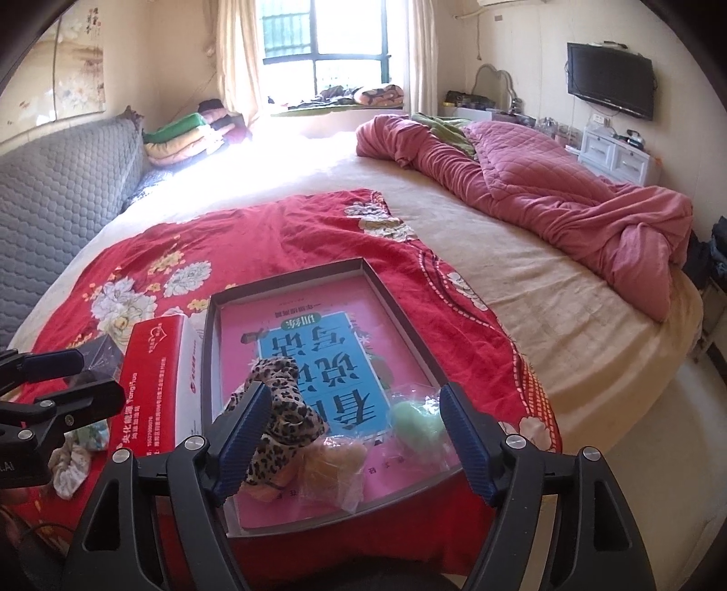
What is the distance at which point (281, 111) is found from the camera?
2.245m

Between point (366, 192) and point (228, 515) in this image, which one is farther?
point (366, 192)

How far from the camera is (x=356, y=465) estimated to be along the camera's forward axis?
18.7cm

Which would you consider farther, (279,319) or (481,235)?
(481,235)

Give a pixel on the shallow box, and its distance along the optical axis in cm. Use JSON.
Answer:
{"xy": [396, 313], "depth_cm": 32.2}

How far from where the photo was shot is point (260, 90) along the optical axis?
1.820 m

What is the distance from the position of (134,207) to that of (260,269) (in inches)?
41.68

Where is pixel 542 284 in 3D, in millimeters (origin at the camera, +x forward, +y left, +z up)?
(386, -301, 44)

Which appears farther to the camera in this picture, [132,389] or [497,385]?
[497,385]

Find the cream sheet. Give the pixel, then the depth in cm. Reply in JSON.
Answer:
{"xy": [291, 150], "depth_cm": 129.5}

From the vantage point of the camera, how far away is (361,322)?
34.1 cm

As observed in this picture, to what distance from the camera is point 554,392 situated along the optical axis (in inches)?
9.61

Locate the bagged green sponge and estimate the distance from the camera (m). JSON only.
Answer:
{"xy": [416, 425], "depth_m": 0.202}

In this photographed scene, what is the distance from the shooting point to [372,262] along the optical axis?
1.414 feet

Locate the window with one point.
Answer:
(325, 49)

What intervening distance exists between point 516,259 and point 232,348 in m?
0.473

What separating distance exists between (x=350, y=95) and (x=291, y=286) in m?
3.138

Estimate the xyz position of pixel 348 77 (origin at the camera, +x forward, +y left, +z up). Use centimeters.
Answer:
(261.5, 12.6, 292.1)

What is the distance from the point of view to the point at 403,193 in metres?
0.700

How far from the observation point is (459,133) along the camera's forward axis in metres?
0.892

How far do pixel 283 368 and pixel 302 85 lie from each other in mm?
3649
